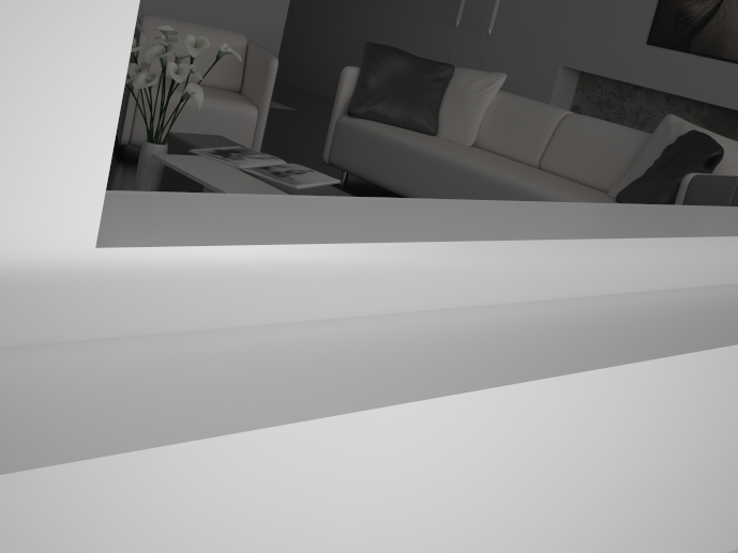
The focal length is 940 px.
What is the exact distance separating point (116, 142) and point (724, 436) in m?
3.84

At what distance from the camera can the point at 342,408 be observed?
0.57 m

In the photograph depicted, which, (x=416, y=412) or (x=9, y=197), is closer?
(x=9, y=197)

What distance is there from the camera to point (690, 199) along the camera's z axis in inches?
162

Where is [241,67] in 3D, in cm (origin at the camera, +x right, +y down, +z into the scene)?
(-75, -123, 546)

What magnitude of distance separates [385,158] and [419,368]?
4649 millimetres

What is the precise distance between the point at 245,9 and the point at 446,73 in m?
2.34

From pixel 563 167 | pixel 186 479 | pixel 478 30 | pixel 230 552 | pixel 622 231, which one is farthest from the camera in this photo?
pixel 478 30

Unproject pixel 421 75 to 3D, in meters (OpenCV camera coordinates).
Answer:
(0.31, -1.19, 5.51)

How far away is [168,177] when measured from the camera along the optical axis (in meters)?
4.12

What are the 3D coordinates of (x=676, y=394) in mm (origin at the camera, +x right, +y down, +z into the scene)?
(597, 225, 1917)

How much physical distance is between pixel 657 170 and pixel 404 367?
4.11 metres

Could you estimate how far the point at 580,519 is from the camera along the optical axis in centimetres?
183

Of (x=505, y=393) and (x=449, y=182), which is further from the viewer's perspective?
(x=449, y=182)

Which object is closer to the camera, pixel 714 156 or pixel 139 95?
pixel 714 156

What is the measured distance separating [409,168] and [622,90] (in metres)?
2.84

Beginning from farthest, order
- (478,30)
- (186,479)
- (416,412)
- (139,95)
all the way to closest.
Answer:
(478,30), (139,95), (416,412), (186,479)

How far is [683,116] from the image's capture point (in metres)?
6.89

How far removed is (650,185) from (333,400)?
13.4 ft

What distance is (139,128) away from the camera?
4829 mm

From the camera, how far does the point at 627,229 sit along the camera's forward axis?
1003mm

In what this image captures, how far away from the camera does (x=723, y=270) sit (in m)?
1.12

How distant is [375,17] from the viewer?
8.73 m
